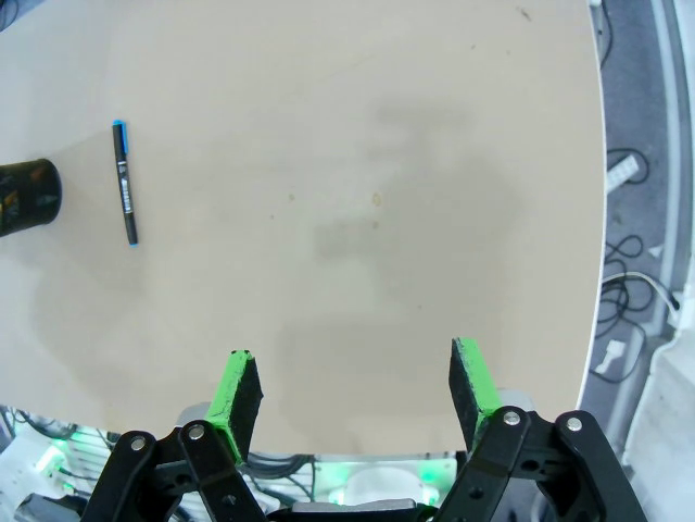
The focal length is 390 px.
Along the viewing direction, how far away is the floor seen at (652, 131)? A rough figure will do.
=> about 102cm
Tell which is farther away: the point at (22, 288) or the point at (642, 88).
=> the point at (642, 88)
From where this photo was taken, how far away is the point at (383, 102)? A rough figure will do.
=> about 32cm
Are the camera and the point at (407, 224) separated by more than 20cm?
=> yes
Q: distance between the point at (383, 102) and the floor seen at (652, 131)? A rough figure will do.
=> about 129cm
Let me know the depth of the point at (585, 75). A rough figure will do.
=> about 30cm
